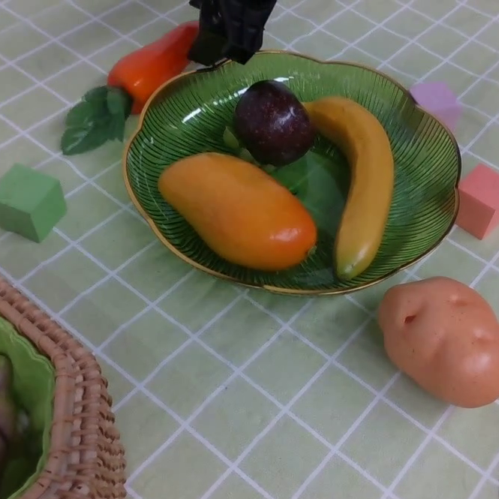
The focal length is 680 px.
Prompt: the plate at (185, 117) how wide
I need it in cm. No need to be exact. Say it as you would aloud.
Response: twenty-five centimetres

